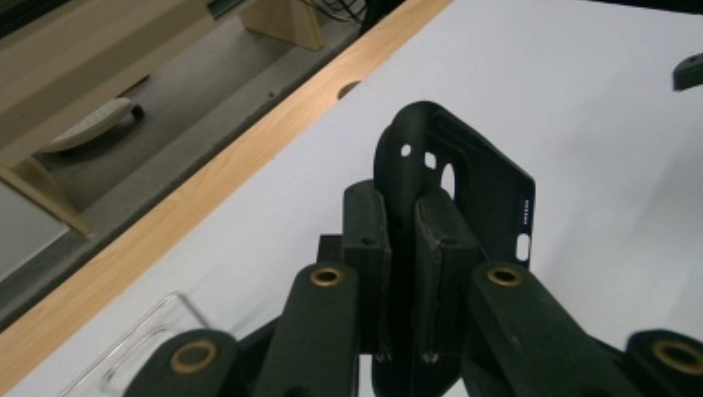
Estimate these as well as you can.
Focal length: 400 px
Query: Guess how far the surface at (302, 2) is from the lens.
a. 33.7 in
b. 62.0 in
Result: b.
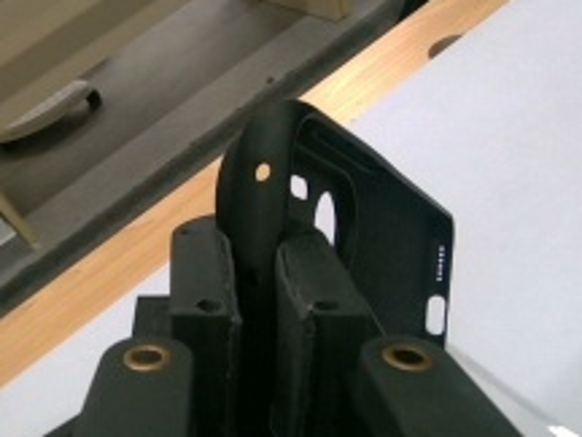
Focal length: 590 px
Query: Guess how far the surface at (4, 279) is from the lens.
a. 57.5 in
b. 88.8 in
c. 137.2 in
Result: a.
